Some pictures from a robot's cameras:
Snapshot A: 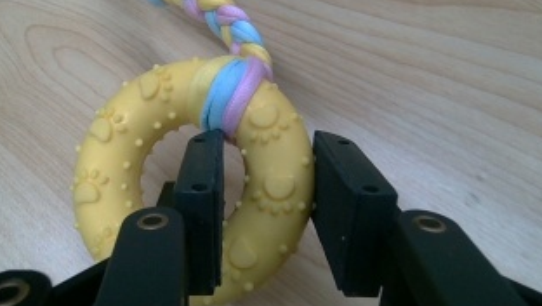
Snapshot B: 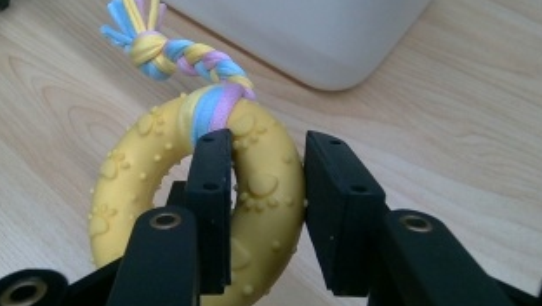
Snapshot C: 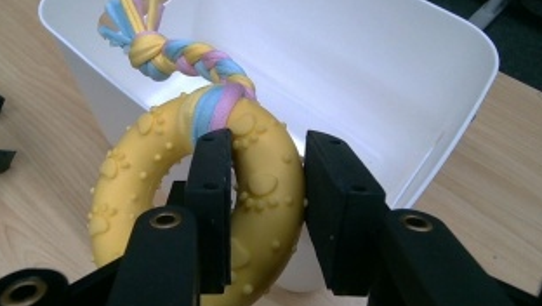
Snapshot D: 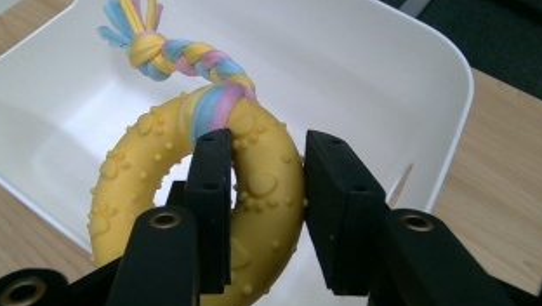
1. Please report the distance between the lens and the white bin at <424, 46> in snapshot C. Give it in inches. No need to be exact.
11
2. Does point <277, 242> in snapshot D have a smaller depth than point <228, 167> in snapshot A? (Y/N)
Y
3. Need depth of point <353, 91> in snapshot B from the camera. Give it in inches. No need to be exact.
11
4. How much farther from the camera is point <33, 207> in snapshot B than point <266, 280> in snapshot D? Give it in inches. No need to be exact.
5
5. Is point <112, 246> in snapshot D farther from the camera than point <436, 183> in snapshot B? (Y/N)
N
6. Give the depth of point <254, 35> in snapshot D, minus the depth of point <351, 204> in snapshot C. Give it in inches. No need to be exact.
8
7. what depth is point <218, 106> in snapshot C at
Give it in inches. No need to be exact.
4
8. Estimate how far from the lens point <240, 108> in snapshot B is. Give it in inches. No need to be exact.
4
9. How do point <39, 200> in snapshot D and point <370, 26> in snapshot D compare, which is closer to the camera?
point <370, 26> in snapshot D
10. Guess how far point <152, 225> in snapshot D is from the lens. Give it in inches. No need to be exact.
3
